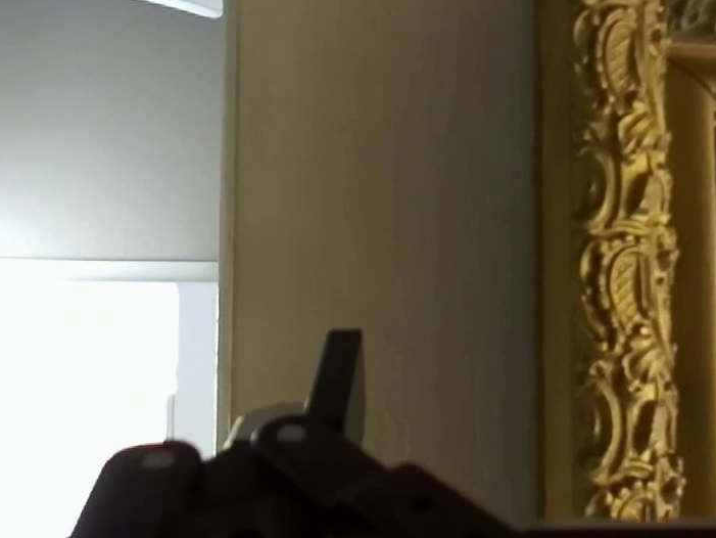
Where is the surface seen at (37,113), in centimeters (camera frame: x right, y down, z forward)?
(-69.4, -34.1, 170.6)

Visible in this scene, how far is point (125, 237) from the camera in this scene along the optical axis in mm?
1783

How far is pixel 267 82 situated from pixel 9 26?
1.696m

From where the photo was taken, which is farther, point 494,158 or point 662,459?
point 494,158

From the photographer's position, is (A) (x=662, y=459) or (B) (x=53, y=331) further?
(B) (x=53, y=331)

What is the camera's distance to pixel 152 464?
10.8 cm

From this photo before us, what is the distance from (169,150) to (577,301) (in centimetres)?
173.9

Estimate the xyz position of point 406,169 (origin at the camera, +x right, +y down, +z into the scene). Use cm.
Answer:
(1.5, -3.1, 23.2)

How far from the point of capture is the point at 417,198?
23.2 centimetres

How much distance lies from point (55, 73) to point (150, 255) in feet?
1.473

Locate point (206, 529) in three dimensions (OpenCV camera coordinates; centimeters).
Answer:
(-2.2, 3.8, 11.3)

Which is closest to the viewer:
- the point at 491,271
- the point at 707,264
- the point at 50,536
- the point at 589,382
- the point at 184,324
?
the point at 589,382

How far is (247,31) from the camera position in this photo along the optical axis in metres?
0.233

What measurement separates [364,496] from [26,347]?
1744 mm

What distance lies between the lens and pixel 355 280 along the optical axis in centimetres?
22.9

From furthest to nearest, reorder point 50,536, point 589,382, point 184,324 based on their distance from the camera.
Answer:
point 50,536 → point 184,324 → point 589,382

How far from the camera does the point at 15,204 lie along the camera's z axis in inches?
66.23

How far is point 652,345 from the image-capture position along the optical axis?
0.587ft

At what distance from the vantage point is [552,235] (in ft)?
0.669

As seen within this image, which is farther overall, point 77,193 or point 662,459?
point 77,193

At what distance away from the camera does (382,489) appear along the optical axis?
0.094 m

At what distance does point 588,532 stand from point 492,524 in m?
0.014

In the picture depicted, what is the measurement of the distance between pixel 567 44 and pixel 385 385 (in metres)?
0.111
